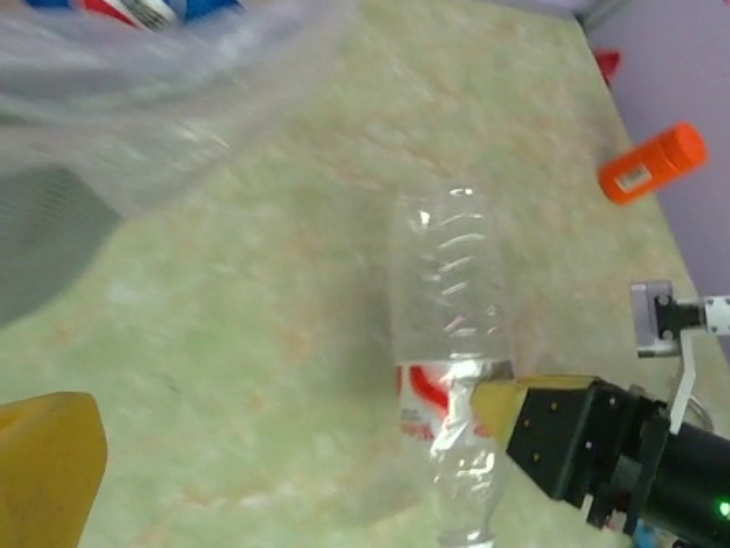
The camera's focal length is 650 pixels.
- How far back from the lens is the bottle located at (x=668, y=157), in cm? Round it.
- Depth: 67 cm.
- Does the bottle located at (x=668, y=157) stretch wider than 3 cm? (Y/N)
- Y
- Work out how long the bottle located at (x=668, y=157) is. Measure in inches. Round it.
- Somewhere around 5 in.
